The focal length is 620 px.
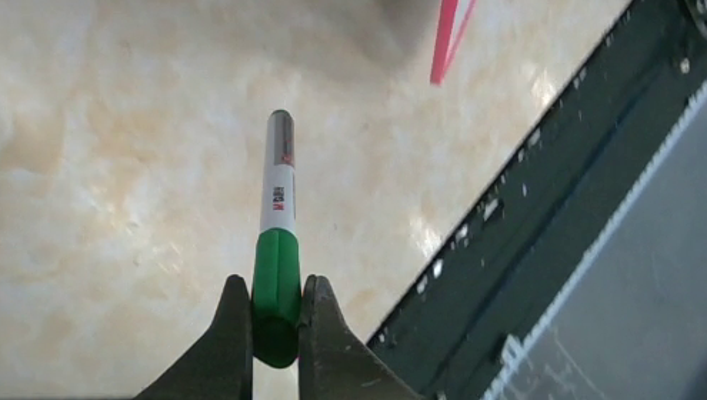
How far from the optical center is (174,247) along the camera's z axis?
337 mm

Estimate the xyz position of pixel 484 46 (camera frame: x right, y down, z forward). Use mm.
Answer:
(89, -106, 442)

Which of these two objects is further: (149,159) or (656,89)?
(656,89)

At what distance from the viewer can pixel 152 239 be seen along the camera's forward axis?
329mm

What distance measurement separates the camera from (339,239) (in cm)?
39.8

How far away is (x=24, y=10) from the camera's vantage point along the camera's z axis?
0.910ft

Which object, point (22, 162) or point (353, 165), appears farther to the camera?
point (353, 165)

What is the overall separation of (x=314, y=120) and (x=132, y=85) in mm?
112

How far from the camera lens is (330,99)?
379 millimetres

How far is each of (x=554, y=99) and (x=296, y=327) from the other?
0.415 m

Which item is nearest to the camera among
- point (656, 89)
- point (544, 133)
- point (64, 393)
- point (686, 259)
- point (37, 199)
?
point (37, 199)

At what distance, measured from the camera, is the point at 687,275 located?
0.619 metres

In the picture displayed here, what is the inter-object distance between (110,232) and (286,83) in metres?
0.131

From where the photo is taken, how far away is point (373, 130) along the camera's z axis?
400 millimetres

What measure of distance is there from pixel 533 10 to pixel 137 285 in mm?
335

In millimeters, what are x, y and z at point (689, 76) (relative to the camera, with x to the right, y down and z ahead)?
(288, -107, 570)

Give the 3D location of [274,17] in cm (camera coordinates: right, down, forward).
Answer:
(-4.6, -10.3, 35.0)

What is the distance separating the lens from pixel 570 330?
53.4 cm

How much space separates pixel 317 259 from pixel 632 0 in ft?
1.124

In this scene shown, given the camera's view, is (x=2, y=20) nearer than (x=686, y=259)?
Yes

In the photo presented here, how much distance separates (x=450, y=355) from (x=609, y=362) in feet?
0.626

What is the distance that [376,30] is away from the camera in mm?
390

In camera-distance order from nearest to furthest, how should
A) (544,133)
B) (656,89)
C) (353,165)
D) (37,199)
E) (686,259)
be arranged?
1. (37,199)
2. (353,165)
3. (544,133)
4. (656,89)
5. (686,259)
